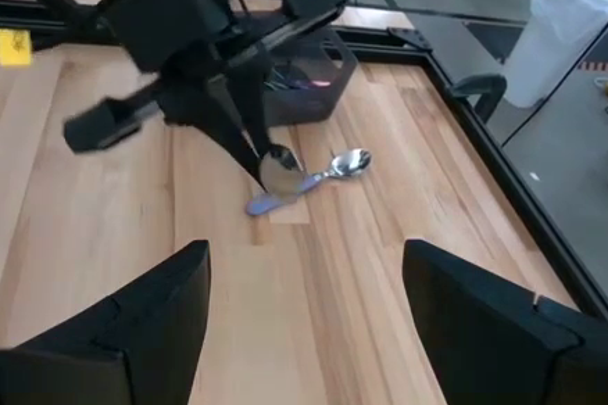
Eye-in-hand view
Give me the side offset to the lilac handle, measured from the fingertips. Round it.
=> 2 centimeters to the left
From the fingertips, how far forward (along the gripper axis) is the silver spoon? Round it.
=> around 40 centimeters
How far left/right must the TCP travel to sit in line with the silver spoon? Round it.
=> 8 centimeters to the right
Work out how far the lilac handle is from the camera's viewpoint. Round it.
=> around 46 centimeters
